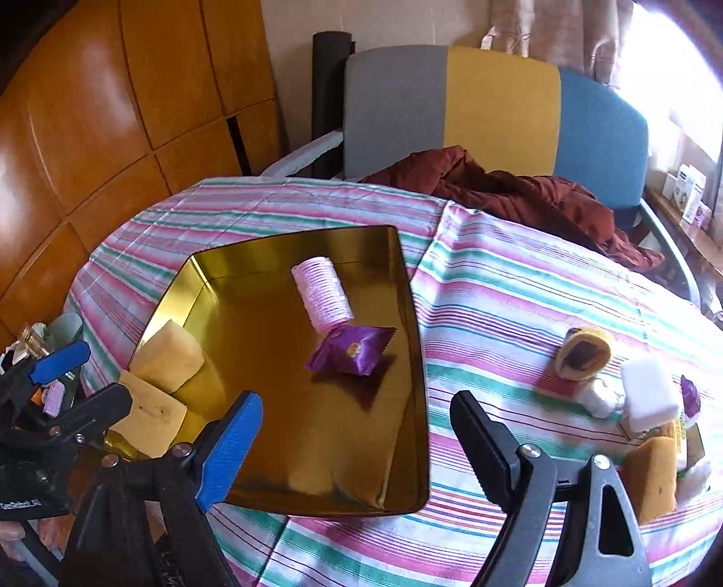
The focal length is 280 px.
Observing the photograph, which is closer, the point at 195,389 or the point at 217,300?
the point at 195,389

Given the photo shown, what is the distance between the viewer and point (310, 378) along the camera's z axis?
0.813 feet

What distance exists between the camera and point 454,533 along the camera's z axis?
0.15 metres

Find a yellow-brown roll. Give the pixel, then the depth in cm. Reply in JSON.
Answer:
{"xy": [583, 352], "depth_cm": 18.4}

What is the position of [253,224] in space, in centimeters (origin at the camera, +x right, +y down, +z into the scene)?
(-18.2, -16.2, 45.3)

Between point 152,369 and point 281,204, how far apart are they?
0.38 metres

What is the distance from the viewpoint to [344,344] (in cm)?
22.4

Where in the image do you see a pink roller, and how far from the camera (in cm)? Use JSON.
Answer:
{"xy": [322, 295], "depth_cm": 24.2}

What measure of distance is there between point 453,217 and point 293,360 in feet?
1.07

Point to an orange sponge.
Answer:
(653,474)

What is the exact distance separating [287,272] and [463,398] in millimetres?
293

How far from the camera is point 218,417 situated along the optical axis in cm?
22.7

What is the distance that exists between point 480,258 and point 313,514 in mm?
332

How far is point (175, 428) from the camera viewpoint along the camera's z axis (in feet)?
0.63

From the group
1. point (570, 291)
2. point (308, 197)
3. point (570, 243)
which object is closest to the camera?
point (570, 291)

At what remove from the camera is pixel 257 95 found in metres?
0.96

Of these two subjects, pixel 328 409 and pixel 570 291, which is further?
pixel 570 291

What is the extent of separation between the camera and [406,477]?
0.18m

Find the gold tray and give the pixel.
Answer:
[410,316]

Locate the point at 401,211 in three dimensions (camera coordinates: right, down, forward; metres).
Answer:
(0.073, -0.164, 0.415)

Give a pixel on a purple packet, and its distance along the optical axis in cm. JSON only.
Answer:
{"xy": [353, 350], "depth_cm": 21.8}

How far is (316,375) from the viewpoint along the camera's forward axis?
0.25 m

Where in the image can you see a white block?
[651,393]
